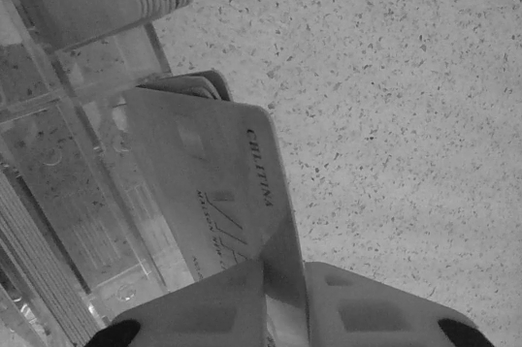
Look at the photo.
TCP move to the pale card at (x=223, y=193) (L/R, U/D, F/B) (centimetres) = left: 1.6, up: 1.8, forward: 1.1
